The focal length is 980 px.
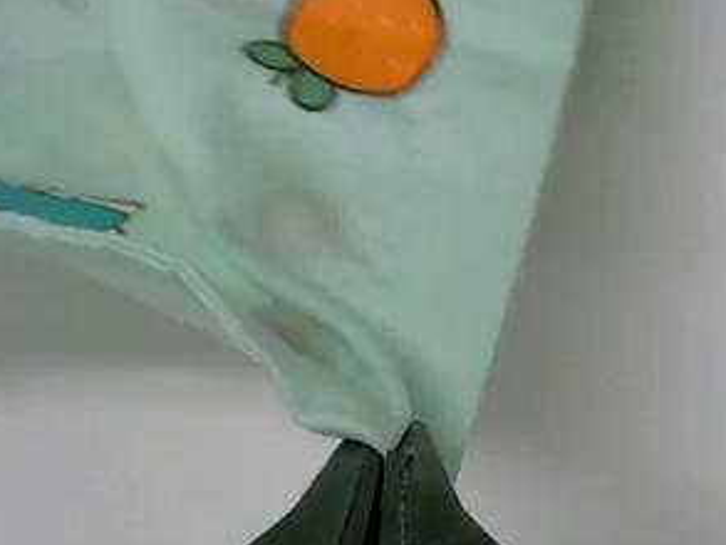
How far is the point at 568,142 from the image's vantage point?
278 mm

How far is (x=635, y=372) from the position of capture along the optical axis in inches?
10.38

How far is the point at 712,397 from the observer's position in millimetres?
252

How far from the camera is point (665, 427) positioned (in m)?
0.26

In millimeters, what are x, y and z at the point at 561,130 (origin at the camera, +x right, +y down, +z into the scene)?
(57, -41, 280)

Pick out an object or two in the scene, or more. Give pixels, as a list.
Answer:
- cloth (249, 90)

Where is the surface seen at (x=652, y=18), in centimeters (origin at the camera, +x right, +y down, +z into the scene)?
(7.9, -6.9, 26.5)

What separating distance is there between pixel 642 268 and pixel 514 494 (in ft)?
0.25

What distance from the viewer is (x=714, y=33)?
0.26 meters

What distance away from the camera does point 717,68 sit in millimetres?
255

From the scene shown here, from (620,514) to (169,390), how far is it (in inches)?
6.68

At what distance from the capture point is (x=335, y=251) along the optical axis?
231 millimetres

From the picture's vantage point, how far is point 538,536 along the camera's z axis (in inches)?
10.92

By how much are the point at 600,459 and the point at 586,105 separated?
0.327ft
